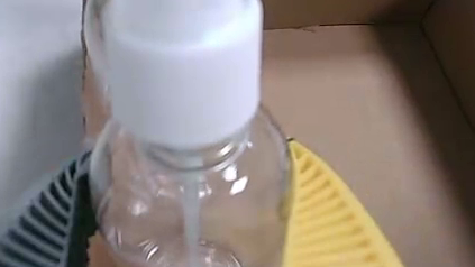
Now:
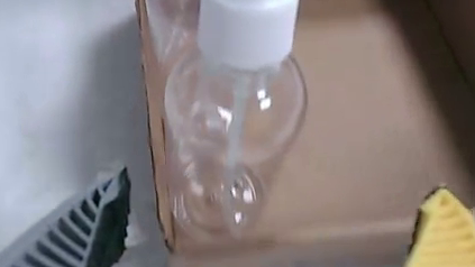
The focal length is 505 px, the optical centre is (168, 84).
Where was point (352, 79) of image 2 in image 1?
[346, 131]
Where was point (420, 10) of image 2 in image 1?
[422, 52]
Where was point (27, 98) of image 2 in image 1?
out of view
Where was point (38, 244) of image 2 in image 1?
on the gripper
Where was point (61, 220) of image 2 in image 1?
on the gripper
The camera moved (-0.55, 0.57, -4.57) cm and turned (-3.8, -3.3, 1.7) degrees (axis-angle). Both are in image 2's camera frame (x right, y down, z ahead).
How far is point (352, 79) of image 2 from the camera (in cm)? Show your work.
Match in image 1: (346, 131)
Lens distortion: small
Corrected for the turn = (346, 131) rotated by (3.8, 3.3, -1.7) degrees = (380, 92)
Parallax in x = 380 - 352 = 28 px
Pixels from centre = 380 - 168 = 212 px
Depth = (focal length × move right - pixels from centre × move ahead) / parallax = (505 × (-0.55) - 212 × (-4.57)) / 28 = (-277.75 - (-968.84)) / 28 = 691.09 / 28 = 24.7 cm
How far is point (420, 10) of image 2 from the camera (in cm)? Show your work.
Match in image 1: (422, 52)
Lens distortion: small
Corrected for the turn = (422, 52) rotated by (3.8, 3.3, -1.7) degrees = (460, 8)
Parallax in x = 460 - 420 = 40 px
Pixels from centre = 460 - 168 = 292 px
Depth = (focal length × move right - pixels from centre × move ahead) / parallax = (505 × (-0.55) - 292 × (-4.57)) / 40 = (-277.75 - (-1334.44)) / 40 = 1056.69 / 40 = 26.4 cm
